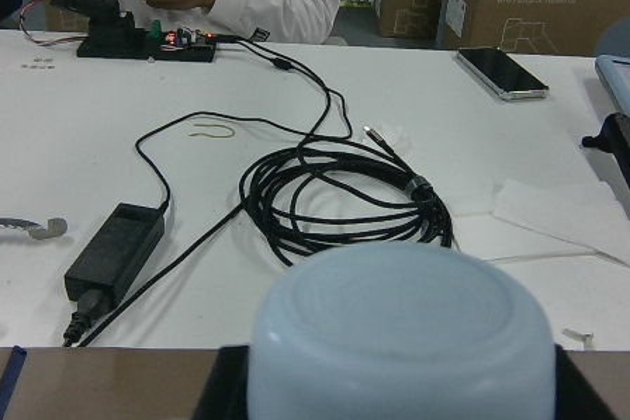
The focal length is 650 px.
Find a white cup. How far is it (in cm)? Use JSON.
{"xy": [404, 360], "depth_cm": 10.2}
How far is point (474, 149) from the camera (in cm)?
82.3
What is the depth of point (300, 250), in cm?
63.1
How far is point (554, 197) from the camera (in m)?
0.744
